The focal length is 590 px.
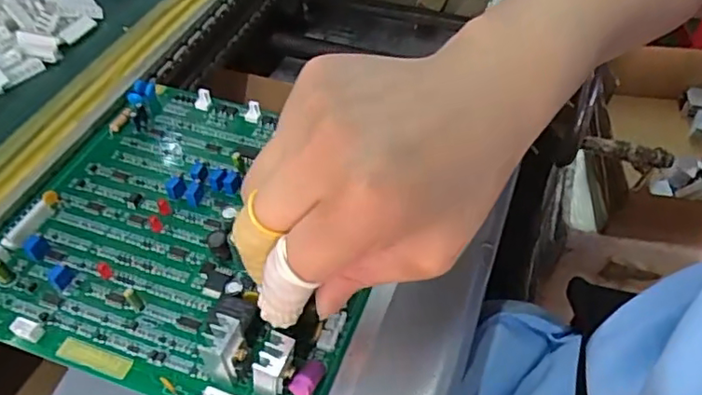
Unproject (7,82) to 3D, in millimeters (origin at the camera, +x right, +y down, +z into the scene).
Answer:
(-207, -69, 364)

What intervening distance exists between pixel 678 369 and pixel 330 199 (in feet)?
0.408

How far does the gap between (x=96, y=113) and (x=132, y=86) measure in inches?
1.06

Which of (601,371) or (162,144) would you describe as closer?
(601,371)

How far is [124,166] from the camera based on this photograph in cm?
33.0

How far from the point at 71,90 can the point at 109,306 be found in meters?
0.146

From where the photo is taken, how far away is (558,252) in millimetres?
672

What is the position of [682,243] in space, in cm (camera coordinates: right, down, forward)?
(33.4, 4.6, 57.6)

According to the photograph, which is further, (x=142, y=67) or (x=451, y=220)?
(x=142, y=67)

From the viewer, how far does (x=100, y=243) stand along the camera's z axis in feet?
0.968

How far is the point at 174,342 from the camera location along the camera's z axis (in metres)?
0.257

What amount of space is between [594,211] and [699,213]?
96mm

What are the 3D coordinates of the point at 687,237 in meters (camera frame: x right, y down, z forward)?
(0.332, 0.039, 0.566)

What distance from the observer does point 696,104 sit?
27.46 inches

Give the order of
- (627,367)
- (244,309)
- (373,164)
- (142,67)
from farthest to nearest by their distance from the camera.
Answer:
1. (142,67)
2. (627,367)
3. (244,309)
4. (373,164)

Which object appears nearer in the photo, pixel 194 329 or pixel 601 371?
pixel 194 329

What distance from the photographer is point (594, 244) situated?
2.017ft

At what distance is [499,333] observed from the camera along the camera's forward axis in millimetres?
394

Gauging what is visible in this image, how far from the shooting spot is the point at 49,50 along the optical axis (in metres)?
0.382

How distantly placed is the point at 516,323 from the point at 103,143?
28.5 cm

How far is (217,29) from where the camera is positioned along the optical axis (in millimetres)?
436

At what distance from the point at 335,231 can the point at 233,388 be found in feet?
0.326

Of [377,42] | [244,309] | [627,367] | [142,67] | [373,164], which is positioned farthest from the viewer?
[377,42]
